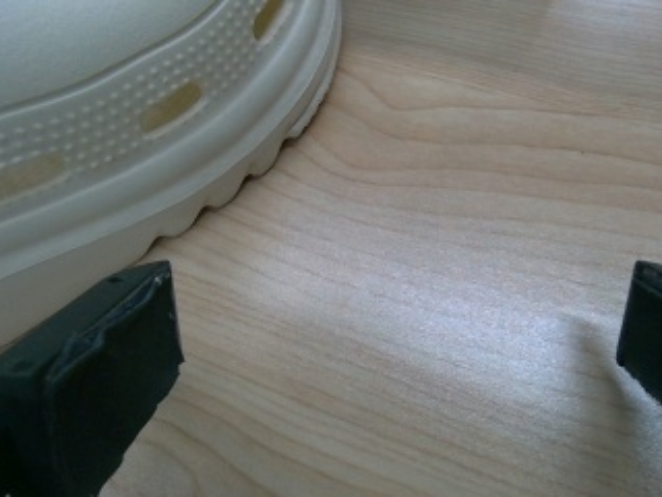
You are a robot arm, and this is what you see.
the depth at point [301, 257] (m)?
0.126 meters.
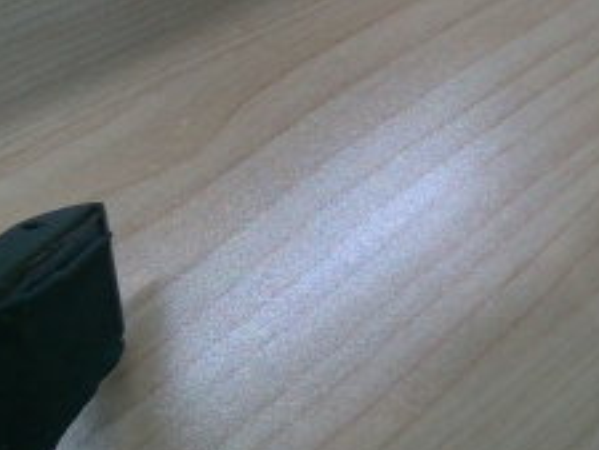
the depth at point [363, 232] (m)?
0.114 meters.
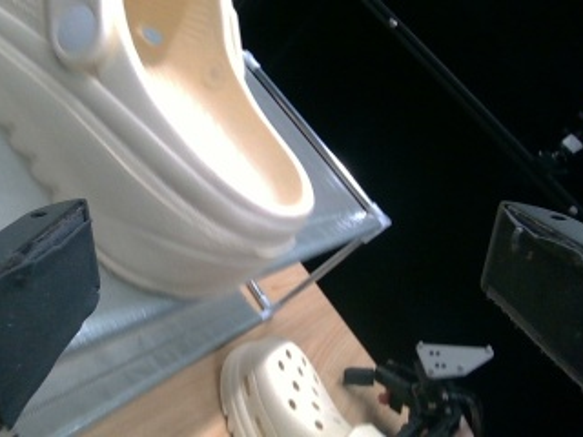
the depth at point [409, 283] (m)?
1.184 meters.
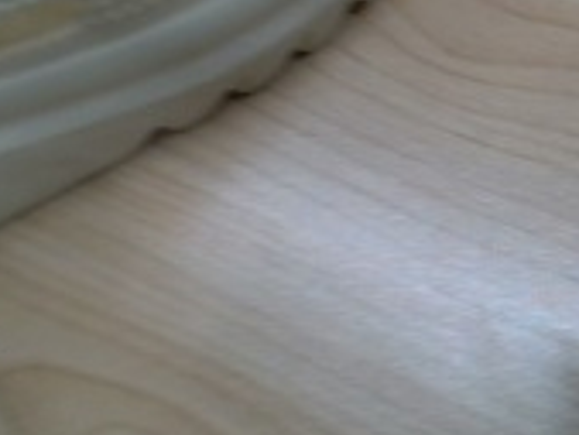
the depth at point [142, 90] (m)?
0.128 meters.
